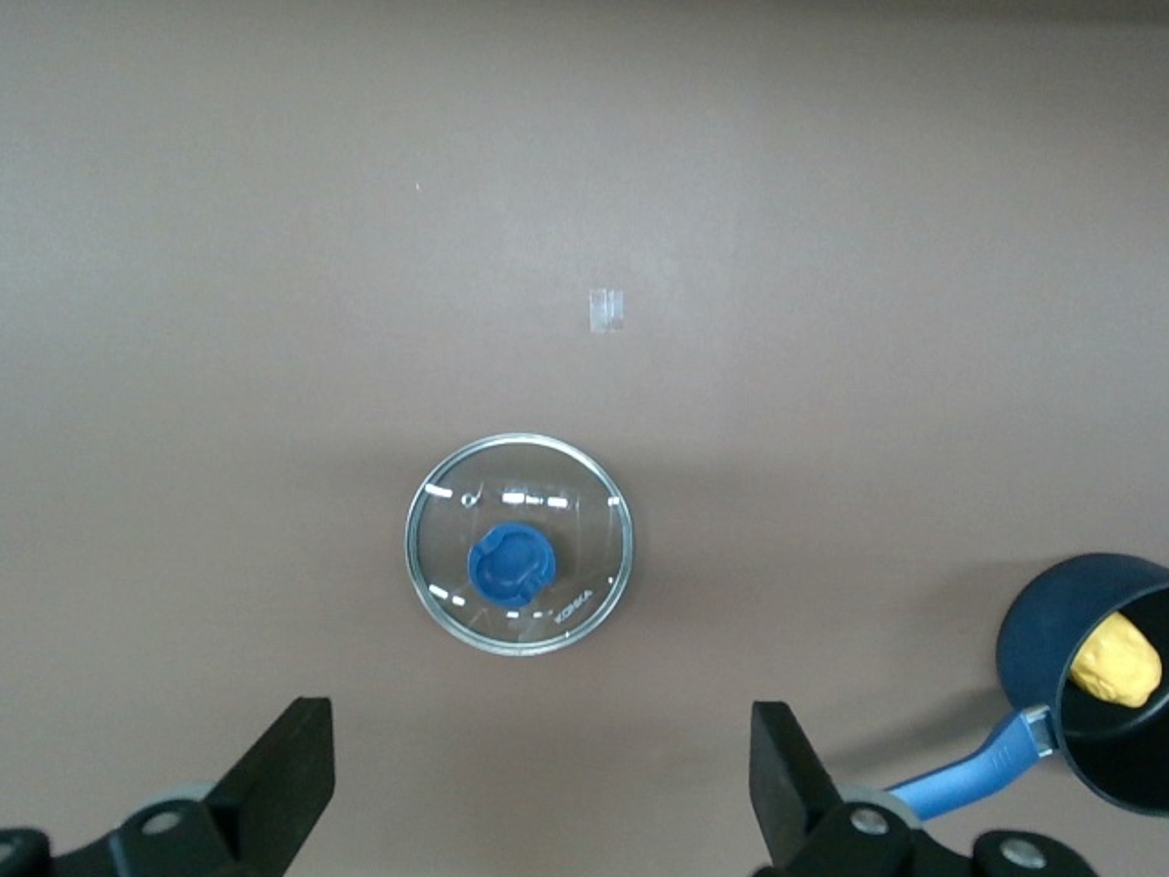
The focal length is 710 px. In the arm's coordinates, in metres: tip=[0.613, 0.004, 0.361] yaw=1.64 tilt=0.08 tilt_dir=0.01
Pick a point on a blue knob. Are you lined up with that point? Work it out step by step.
Blue knob: at (514, 558)
Going straight down, the gripper lands at: (579, 446)
Gap right in the picture ~ -0.046 m
Gap up in the picture ~ -0.070 m
Picture right, in the arm's axes = (cos(yaw), sin(yaw)) = (cos(1.64), sin(1.64)) = (-0.069, 0.998)
Picture up, in the arm's axes = (-sin(yaw), cos(yaw)) = (-0.998, -0.069)
Move = gap right * picture right + gap up * picture up = -0.046 * (-0.069, 0.998) + (-0.070) * (-0.998, -0.069) = (0.073, -0.041) m
Goal = tip + move = (0.613, 0.004) + (0.073, -0.041) = (0.686, -0.037) m
Distance to move = sqrt(0.073**2 + (-0.041)**2) = 0.084 m
Lined up (within 0.02 m)? 0.084 >= 0.02, so no
